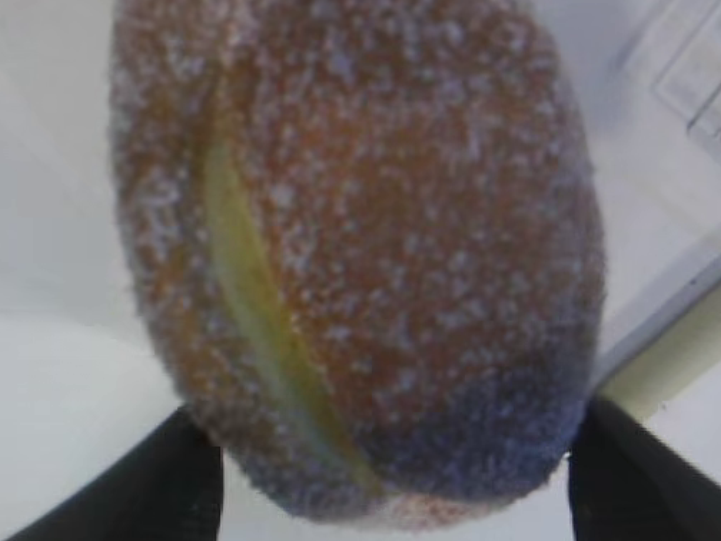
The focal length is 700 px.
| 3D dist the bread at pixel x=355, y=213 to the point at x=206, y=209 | 0.017 meters |
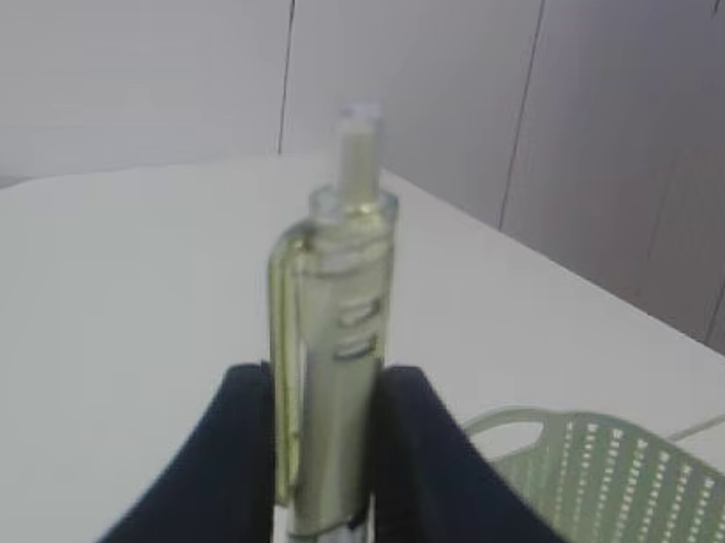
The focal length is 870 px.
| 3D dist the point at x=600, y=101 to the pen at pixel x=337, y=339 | 1.272 meters |
